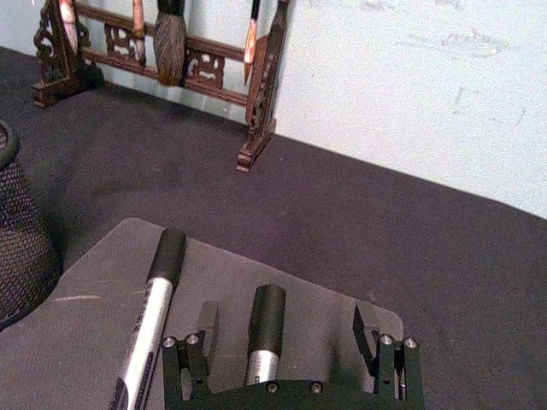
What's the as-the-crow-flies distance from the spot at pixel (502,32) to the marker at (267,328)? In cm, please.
About 32.4 cm.
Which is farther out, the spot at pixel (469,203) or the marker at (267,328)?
The spot at pixel (469,203).
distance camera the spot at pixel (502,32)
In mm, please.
About 297 mm.
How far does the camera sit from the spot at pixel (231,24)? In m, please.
About 0.371 m.
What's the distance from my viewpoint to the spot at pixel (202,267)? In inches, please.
About 9.8 in.
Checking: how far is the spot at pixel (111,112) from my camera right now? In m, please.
About 0.401 m.
